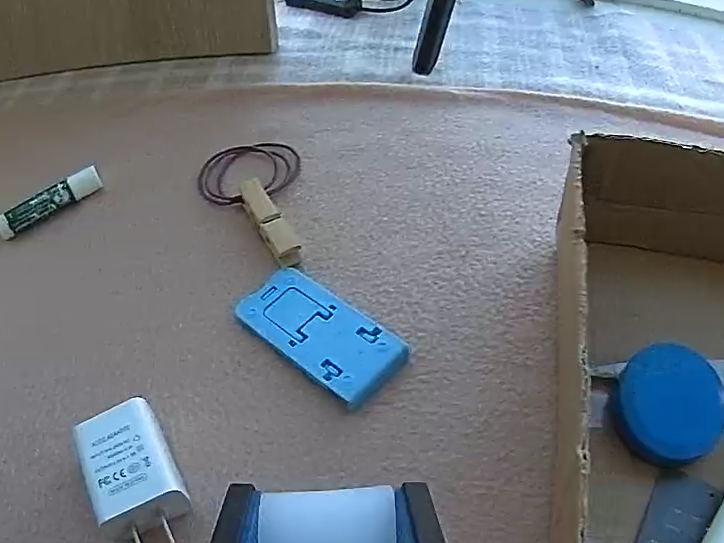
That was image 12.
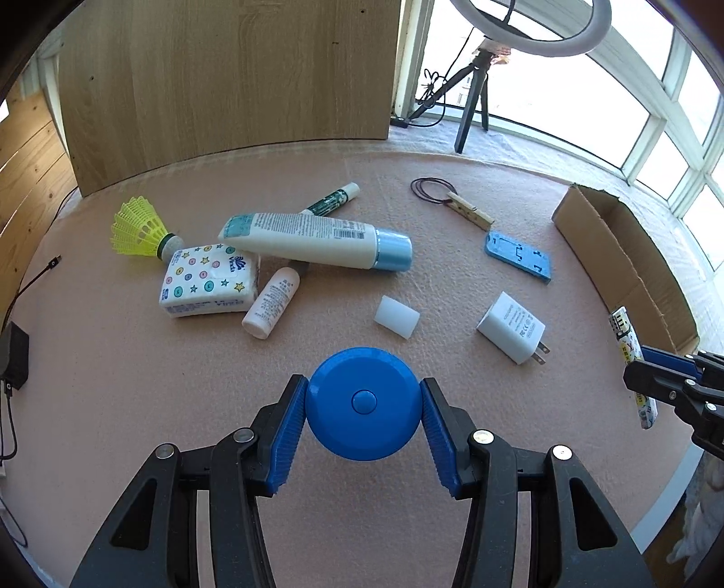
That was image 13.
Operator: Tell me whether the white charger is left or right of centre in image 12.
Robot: left
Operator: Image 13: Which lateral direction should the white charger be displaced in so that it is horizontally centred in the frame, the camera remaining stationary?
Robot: left
